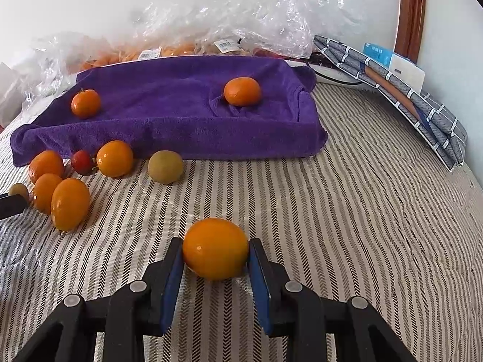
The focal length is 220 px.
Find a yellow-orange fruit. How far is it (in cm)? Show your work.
Pixel: (216, 248)
Opposite edges: (182, 249), (248, 249)
Span in pixels = 248 - 182 = 66 px
Actual span ≈ 3.3 cm
Depth = focal length · actual span / span in pixels = 220 · 3.3 / 66 = 11.0 cm
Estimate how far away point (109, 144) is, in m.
0.173
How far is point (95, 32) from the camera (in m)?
0.402
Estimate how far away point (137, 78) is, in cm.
32.0
